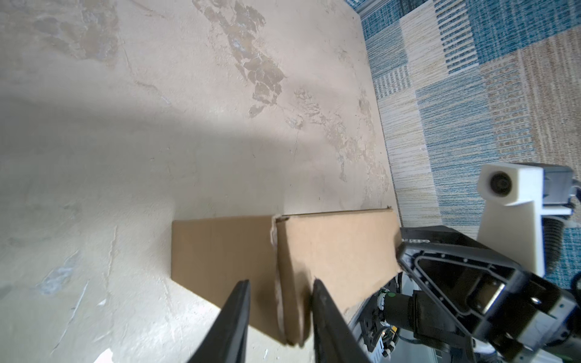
Compute the lateral displacement of the plain brown cardboard paper box @ (285, 251) from the center of the fingertips.
right 0.4 cm

In the wrist-mounted camera's picture, how far above or below the tool's aim does the plain brown cardboard paper box @ (285, 251) appear?
up 1.9 cm

Range to the plain brown cardboard paper box @ (285, 251)?
roughly 9.0 cm

